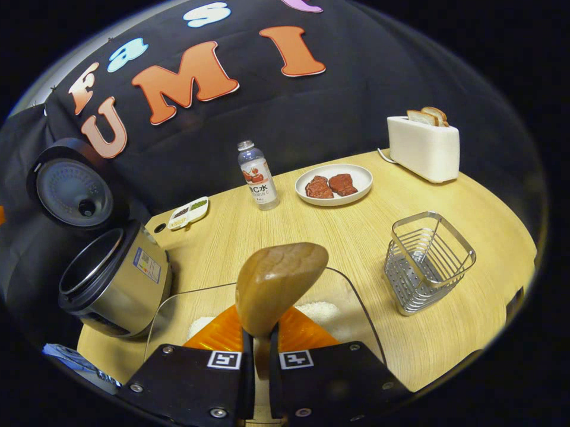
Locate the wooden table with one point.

(352,231)

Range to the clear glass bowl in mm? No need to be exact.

no clear glass bowl visible

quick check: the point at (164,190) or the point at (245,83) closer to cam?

the point at (245,83)

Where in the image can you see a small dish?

(189,212)

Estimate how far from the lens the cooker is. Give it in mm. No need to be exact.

167 millimeters

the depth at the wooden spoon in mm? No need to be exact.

75 millimeters

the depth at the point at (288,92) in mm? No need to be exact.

507 millimeters

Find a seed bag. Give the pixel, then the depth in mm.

not found

